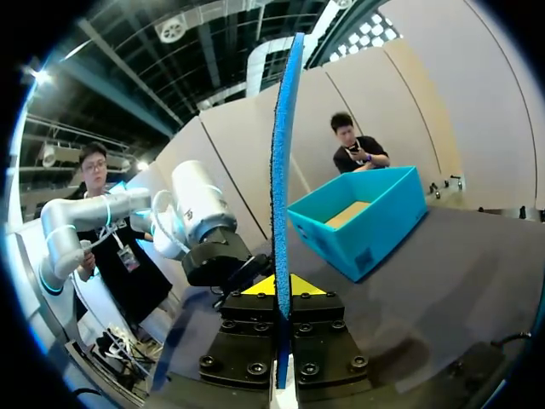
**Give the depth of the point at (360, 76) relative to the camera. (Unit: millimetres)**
1414mm

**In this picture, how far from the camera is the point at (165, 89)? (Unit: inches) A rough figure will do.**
134in

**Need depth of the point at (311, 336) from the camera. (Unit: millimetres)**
61mm

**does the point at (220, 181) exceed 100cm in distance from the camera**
Yes

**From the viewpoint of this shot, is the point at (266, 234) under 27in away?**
No

